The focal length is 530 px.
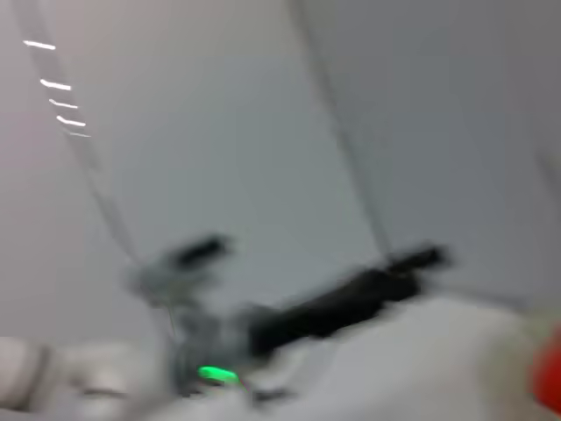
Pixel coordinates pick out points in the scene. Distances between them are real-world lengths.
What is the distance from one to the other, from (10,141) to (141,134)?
17.7cm

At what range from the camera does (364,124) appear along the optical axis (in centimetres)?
85.8

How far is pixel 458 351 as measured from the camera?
655 millimetres

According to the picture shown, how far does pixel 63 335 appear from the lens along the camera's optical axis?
776 millimetres

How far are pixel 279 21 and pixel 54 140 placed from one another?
0.398 meters

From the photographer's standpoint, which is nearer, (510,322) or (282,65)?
(510,322)

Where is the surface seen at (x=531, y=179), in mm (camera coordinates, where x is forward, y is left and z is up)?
(599, -274, 36)

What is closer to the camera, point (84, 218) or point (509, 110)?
point (509, 110)

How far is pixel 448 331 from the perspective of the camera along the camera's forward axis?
2.348 feet

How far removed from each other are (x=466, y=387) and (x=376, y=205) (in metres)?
0.400

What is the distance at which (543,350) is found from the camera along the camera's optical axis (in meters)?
0.527

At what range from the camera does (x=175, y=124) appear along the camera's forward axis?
824 millimetres

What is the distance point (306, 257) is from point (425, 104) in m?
0.328

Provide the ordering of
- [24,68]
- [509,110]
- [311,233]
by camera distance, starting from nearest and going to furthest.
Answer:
[509,110] → [24,68] → [311,233]

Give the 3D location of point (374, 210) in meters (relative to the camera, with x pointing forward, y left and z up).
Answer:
(0.934, -0.155, 0.001)

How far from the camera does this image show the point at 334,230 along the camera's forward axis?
0.915 metres

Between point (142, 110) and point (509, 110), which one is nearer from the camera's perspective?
point (509, 110)

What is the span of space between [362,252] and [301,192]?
0.157 m

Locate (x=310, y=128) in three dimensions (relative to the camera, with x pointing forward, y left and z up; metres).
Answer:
(0.895, -0.041, 0.141)

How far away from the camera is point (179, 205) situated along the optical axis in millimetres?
827

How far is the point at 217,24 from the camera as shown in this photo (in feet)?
2.769

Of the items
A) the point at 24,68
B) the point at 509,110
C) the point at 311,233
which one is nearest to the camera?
the point at 509,110

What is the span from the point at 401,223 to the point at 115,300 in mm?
465
